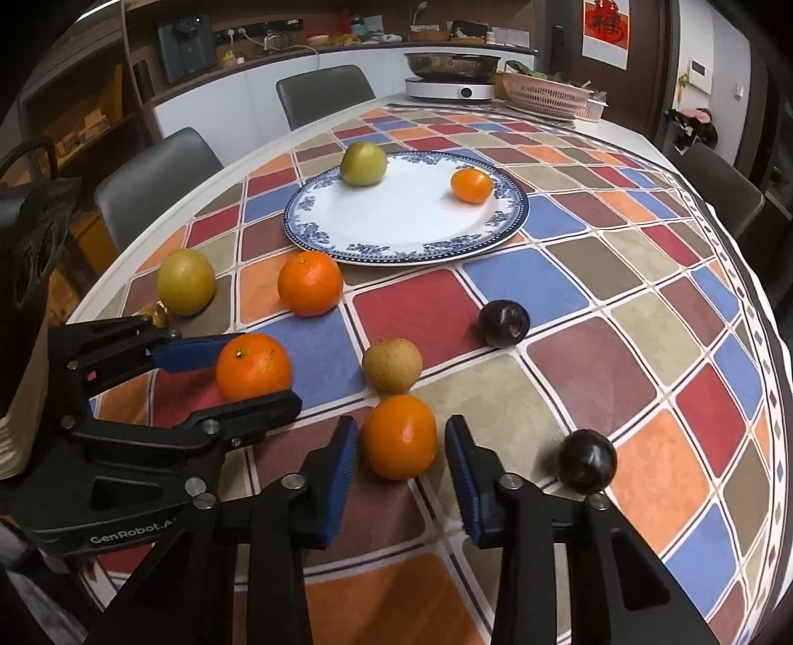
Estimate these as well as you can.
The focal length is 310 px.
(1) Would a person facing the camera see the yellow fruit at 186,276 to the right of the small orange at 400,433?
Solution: yes
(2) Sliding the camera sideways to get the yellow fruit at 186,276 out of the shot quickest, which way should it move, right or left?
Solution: right
